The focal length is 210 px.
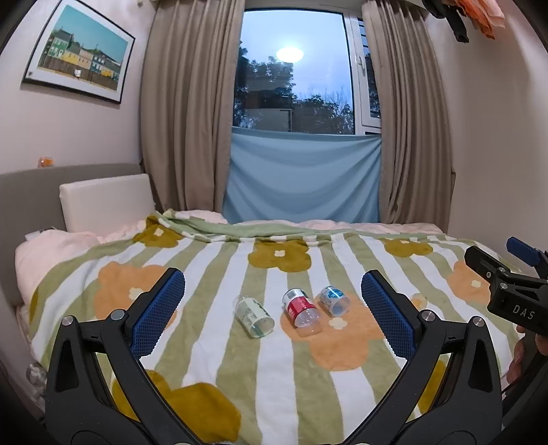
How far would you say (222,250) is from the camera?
894 millimetres

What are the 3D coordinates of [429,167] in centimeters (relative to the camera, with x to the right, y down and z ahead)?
(105.9, -33.1, 113.2)

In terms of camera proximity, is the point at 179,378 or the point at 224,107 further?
the point at 224,107

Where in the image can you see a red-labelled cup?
(302, 312)

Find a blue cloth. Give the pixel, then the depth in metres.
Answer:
(303, 178), 1.378 metres

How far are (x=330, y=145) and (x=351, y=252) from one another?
0.770m

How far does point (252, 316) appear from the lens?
452 mm

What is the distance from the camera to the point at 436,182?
1158 mm

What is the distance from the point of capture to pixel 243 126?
1.314 meters

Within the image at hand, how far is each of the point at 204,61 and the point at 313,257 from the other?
1254 mm

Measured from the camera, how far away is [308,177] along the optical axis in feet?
4.515

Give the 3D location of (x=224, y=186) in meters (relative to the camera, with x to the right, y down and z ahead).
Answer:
(-0.301, -0.191, 1.291)

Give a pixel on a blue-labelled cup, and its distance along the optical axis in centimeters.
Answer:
[334, 300], 51.4 centimeters

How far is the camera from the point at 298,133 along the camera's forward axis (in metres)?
1.318

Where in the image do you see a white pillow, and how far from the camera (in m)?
(106, 205), 0.781 m

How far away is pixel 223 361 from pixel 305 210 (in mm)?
1170

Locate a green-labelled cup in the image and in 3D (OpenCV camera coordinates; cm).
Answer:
[254,317], at (-4.3, 23.0, 44.9)

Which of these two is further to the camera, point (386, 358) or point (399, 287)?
point (399, 287)

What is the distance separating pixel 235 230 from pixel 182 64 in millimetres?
1074

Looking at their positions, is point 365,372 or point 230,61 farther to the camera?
point 230,61

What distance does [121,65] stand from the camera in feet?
2.520

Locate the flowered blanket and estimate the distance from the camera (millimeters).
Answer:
(274, 359), 373 millimeters

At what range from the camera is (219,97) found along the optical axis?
107.6 centimetres
